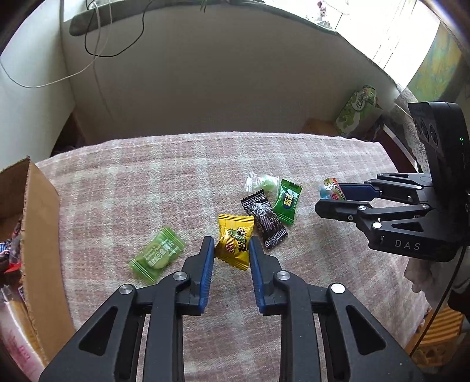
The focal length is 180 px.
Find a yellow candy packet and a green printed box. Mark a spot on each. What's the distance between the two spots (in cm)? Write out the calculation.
Yellow candy packet: pixel (233, 240), depth ≈ 12.0 cm
Green printed box: pixel (358, 108), depth ≈ 60.6 cm
Offset in the image plane ≈ 72.0 cm
Depth offset = 60.6 − 12.0 = 48.6 cm
Distance = √(offset in the image plane² + depth offset²) = √(72.0² + 48.6²) = 86.9 cm
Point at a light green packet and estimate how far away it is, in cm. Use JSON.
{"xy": [157, 254], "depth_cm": 13.0}
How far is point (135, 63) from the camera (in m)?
0.353
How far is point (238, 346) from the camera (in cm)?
10.8
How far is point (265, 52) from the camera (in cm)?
43.2
